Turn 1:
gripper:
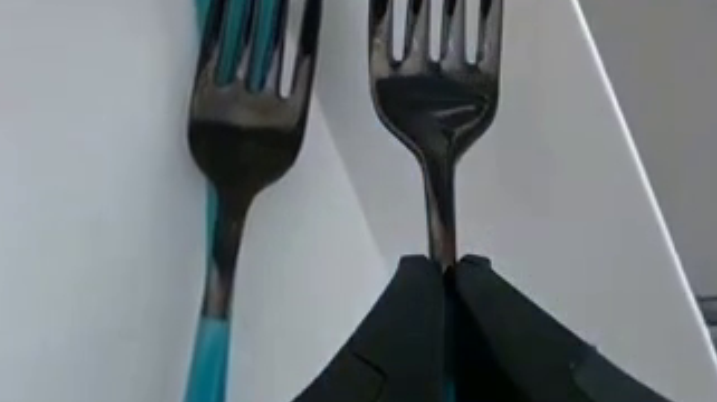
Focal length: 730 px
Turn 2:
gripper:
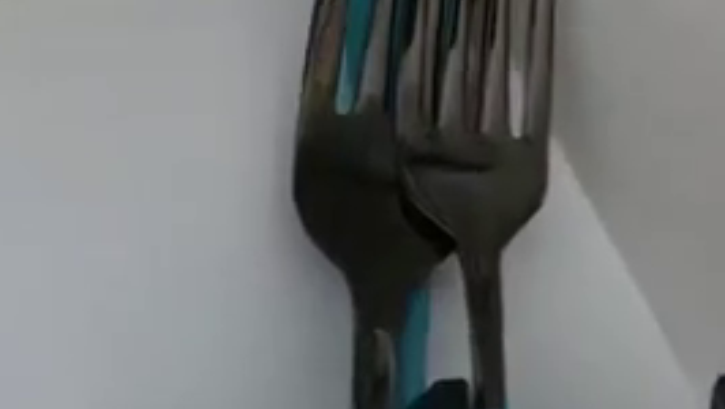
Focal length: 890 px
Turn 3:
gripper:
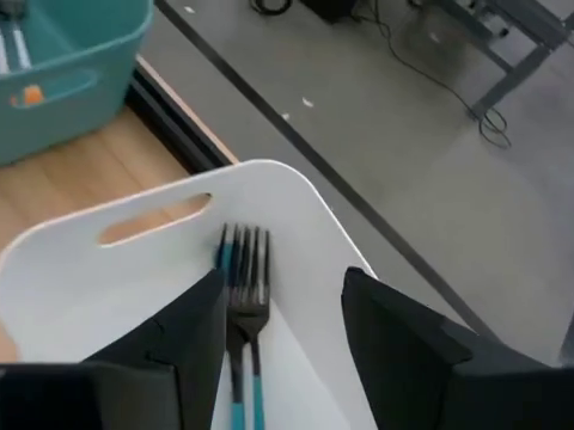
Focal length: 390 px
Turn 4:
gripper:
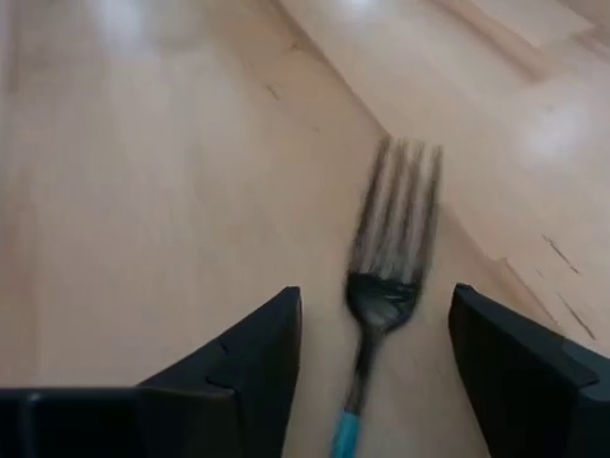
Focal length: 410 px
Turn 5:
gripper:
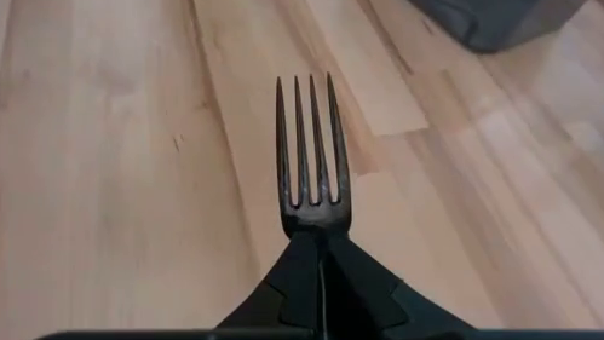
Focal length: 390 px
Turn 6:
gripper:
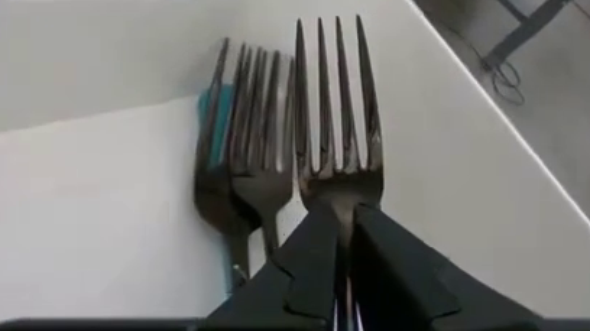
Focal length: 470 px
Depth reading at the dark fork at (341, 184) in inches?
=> About 4.5 inches
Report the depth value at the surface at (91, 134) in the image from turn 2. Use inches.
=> About 5.2 inches
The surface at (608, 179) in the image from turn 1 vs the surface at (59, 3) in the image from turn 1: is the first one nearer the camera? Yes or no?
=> Yes
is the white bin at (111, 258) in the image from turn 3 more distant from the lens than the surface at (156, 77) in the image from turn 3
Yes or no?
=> No
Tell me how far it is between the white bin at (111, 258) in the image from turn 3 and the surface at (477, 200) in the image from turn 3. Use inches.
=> About 75.8 inches
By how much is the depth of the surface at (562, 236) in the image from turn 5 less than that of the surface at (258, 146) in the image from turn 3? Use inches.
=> 47.9 inches
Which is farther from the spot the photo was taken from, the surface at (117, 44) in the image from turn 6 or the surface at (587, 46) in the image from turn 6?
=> The surface at (587, 46) in the image from turn 6
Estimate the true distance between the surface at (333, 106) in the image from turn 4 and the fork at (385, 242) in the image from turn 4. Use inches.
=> About 2.8 inches
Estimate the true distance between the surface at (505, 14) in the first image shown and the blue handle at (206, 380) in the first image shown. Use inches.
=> About 3.7 inches
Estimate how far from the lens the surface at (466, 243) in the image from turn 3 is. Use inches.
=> About 65.3 inches
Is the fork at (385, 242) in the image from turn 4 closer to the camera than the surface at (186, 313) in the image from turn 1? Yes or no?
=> Yes
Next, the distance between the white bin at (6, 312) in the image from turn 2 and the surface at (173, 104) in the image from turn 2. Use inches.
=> About 1.5 inches
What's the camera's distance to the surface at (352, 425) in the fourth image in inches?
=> About 3.6 inches
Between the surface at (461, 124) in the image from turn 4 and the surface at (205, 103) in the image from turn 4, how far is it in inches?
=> About 4.1 inches
